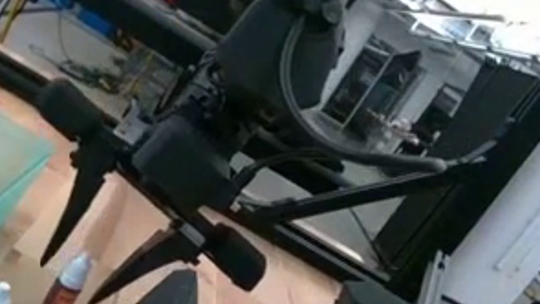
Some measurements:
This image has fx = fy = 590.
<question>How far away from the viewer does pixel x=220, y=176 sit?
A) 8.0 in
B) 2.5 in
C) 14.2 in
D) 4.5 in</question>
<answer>C</answer>
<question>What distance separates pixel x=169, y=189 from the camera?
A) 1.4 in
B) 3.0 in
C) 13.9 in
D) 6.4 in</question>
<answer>C</answer>
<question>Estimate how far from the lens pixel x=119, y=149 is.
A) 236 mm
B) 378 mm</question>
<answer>B</answer>
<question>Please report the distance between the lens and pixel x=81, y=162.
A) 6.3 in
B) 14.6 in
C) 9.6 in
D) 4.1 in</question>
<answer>B</answer>
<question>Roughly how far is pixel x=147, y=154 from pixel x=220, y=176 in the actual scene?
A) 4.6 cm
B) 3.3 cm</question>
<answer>A</answer>
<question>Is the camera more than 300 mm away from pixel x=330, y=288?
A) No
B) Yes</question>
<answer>B</answer>
